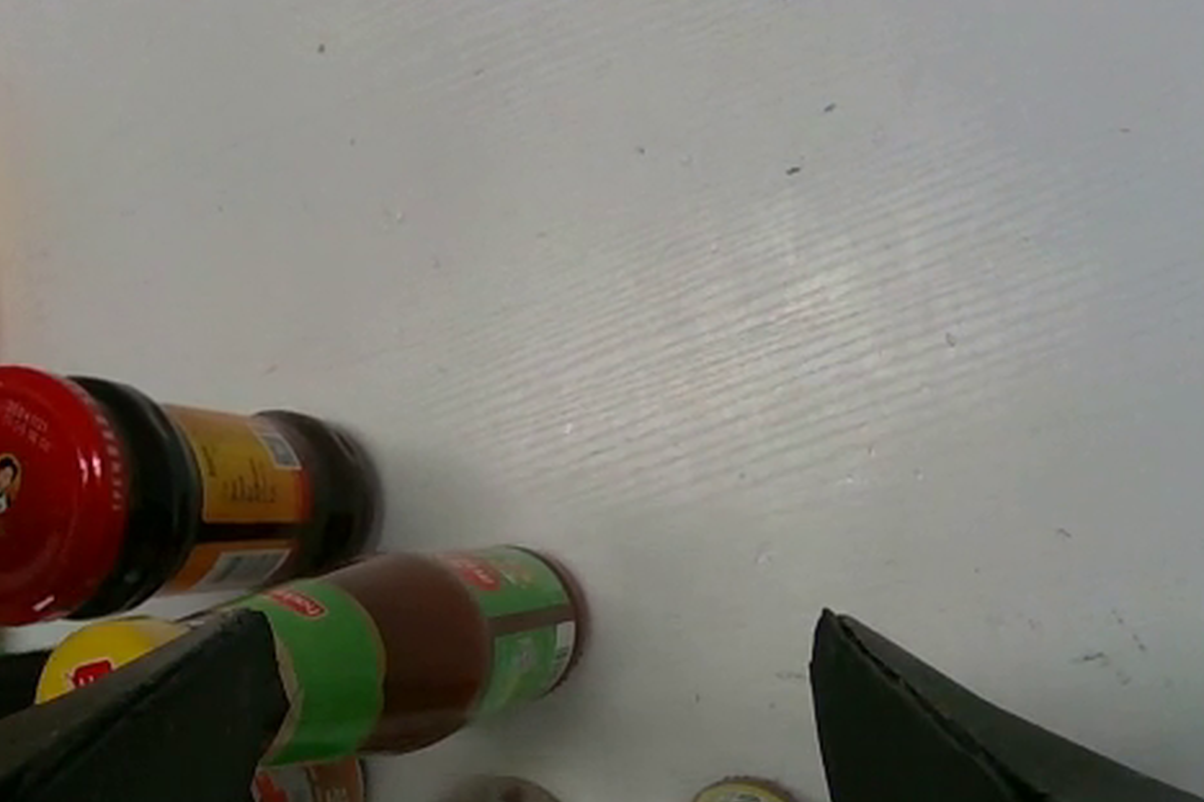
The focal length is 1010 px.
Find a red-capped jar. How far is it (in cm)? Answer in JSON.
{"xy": [70, 496], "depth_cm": 24.5}
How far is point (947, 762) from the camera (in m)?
0.10
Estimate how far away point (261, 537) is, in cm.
30.6
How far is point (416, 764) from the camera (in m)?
0.36
